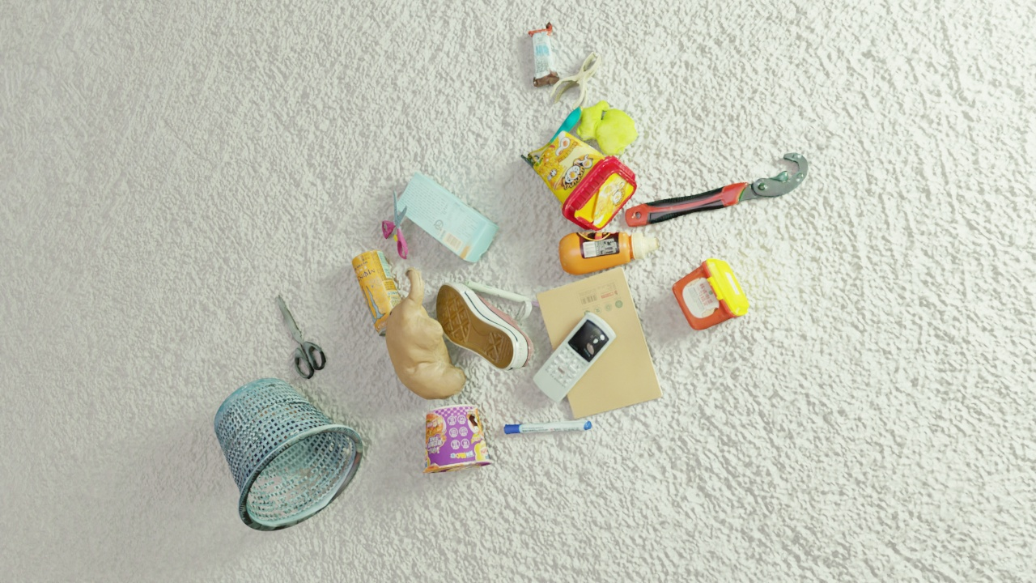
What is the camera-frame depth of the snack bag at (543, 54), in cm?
122.1
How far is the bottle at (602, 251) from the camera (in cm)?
114.3
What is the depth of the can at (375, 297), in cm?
129.9
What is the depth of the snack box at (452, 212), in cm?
125.9
